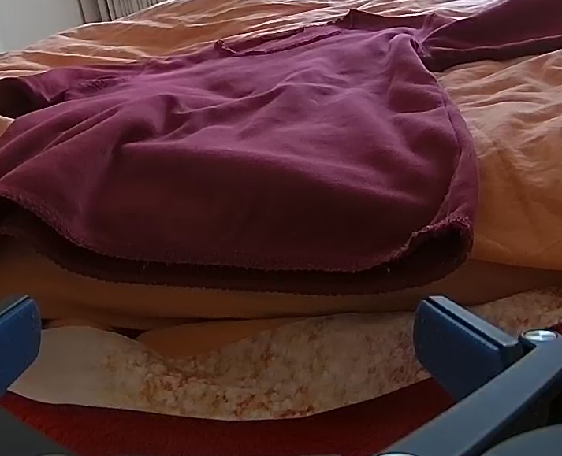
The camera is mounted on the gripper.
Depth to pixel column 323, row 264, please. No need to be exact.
About 28 cm.

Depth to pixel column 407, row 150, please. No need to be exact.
About 33 cm.

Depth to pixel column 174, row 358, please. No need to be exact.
About 32 cm.

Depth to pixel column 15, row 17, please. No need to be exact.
About 243 cm.

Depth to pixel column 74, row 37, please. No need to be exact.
About 87 cm.

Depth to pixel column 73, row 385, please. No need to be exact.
About 31 cm.

